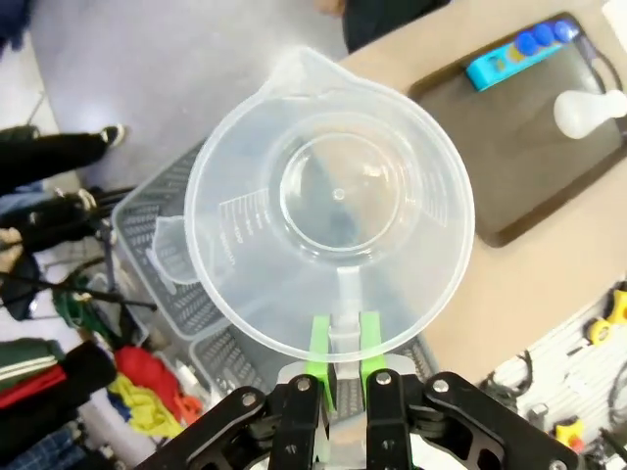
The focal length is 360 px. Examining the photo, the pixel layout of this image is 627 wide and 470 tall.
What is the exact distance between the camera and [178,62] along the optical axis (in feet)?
4.722

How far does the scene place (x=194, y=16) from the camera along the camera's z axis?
54.77 inches

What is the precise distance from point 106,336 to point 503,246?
5.680 feet

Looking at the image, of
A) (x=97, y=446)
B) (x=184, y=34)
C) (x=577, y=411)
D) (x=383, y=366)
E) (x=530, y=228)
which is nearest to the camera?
(x=383, y=366)

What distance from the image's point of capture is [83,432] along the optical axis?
6.112 feet

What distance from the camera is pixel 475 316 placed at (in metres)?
0.561

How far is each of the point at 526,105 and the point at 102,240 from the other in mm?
1711

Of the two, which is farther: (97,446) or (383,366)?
(97,446)

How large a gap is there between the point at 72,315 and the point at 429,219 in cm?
181.4

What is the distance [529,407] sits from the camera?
717 mm

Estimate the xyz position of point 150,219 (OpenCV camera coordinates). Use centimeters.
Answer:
(-27.2, -3.4, 54.1)

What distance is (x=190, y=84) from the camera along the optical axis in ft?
4.763

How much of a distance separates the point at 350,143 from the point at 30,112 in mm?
2388

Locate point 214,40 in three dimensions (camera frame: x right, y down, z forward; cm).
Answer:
(-46.7, -91.4, 140.4)

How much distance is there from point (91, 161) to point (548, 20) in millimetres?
1761

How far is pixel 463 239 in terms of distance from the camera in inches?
4.08

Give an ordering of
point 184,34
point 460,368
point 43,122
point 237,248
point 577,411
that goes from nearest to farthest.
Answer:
point 237,248 < point 460,368 < point 577,411 < point 184,34 < point 43,122

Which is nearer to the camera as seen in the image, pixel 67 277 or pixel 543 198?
pixel 543 198

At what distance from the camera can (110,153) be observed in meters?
1.557

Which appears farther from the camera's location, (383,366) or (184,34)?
(184,34)

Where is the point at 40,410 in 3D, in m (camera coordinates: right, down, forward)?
(-0.916, 0.566, 0.823)

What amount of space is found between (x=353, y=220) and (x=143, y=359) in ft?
5.309

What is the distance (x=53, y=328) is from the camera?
1.585 metres
